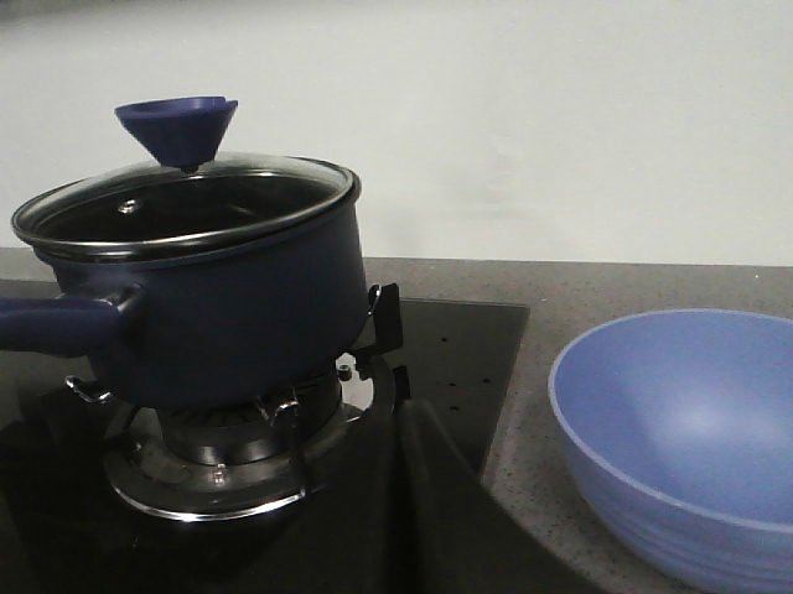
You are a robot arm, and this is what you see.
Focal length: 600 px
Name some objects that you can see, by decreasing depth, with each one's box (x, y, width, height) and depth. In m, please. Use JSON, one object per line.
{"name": "blue plastic bowl", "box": [549, 309, 244, 285], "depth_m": 0.328}
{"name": "dark blue pot", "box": [0, 184, 369, 224], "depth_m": 0.280}

